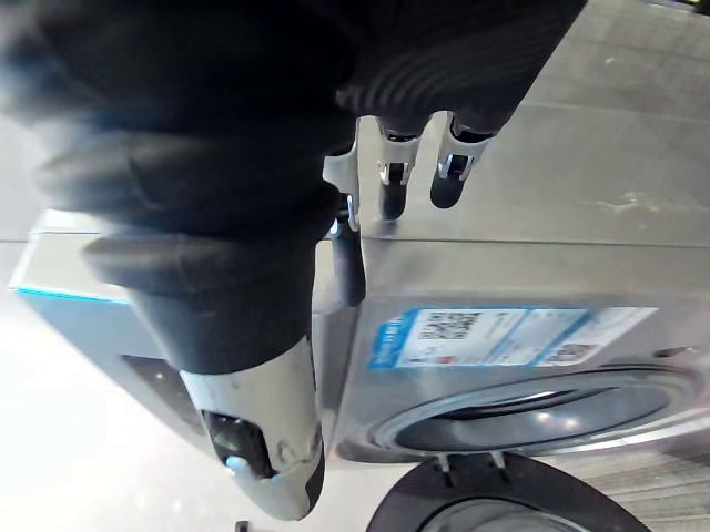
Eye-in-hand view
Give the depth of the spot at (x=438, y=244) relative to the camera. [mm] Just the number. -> 171
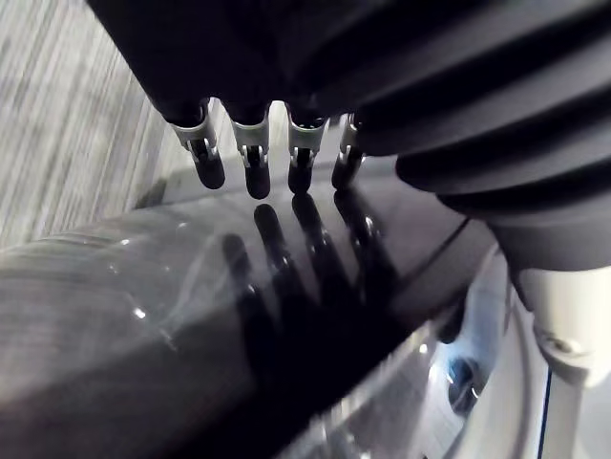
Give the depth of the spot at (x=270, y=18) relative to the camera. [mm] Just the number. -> 61
